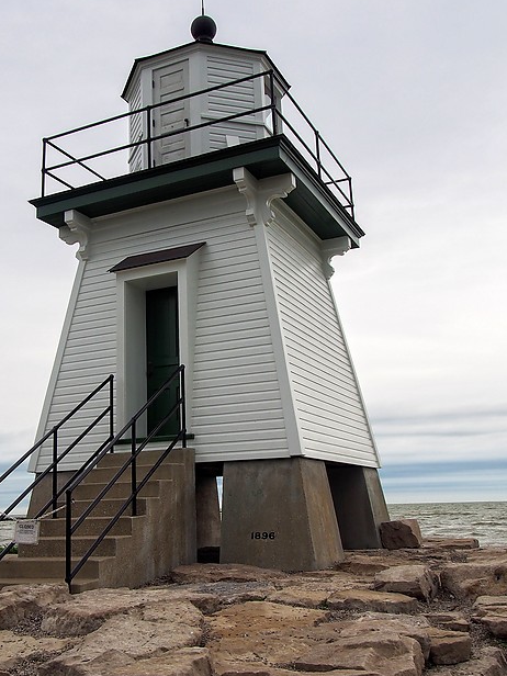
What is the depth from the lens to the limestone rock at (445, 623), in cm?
553.5
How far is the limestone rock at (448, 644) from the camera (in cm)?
488.3
